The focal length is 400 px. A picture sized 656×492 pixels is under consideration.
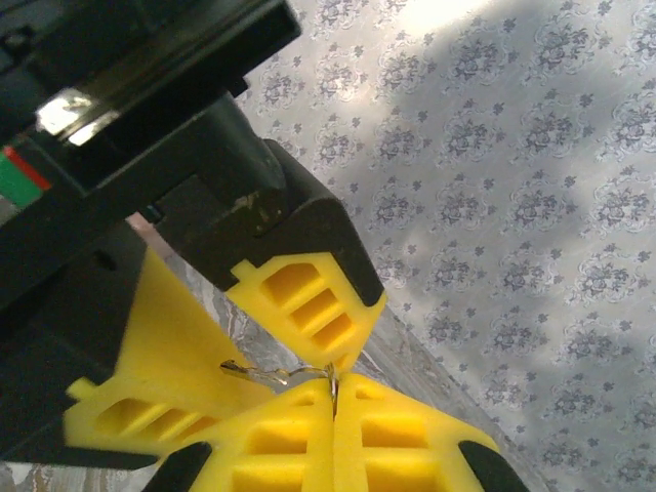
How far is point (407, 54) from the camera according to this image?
17.74 inches

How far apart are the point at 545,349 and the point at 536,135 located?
25.0 cm

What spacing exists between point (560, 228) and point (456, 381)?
237 mm

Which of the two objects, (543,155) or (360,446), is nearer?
(360,446)

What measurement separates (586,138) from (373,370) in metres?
0.327

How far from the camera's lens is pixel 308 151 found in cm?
52.9

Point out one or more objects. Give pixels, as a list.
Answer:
- small key (253,374)

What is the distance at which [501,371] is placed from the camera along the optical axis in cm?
50.4

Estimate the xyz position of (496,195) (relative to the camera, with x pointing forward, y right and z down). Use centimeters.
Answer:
(45.1, 18.8, -5.7)

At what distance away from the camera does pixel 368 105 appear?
48.3 cm

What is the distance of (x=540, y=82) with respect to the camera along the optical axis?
406 mm

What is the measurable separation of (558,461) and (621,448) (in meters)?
0.074

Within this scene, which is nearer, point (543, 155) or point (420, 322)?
point (543, 155)

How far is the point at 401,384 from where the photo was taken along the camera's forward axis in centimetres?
45.4

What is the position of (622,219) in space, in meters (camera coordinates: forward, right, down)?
(0.409, 0.302, -0.026)

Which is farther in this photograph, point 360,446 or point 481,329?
point 481,329

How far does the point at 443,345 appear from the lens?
0.524 meters

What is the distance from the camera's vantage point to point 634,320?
16.94 inches
